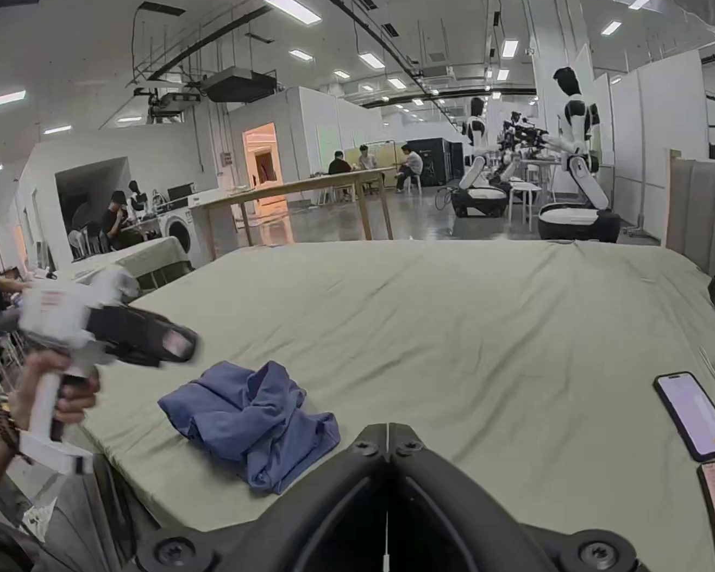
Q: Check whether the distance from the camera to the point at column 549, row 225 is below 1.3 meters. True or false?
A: False
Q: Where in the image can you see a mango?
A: I can't see the mango here.
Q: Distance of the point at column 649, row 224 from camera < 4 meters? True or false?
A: True
